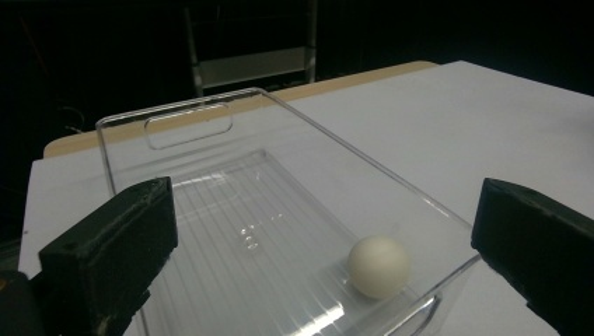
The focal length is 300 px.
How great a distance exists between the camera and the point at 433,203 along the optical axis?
178mm

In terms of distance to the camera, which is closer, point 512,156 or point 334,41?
point 512,156

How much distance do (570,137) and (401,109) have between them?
0.724ft

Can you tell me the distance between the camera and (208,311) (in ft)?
0.658

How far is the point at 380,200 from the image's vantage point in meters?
0.223

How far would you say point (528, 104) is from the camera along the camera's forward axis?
495 mm

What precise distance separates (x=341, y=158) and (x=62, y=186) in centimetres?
28.6

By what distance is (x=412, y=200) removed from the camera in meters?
0.192

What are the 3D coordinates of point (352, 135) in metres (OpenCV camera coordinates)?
(0.076, -0.043, 0.404)

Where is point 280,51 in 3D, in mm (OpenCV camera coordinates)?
(-91, -728, 1892)

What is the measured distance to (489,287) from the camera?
21.8 cm

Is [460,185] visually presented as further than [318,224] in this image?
Yes

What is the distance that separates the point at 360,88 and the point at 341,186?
0.330 metres

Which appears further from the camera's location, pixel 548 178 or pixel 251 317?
pixel 548 178

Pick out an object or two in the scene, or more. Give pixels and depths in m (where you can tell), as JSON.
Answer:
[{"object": "handle cut-out", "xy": [188, 125]}, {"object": "ball", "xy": [378, 266], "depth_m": 0.188}]

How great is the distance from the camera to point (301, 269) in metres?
0.229

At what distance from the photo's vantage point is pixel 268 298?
0.208 m

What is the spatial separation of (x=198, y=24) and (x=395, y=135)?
4.804ft
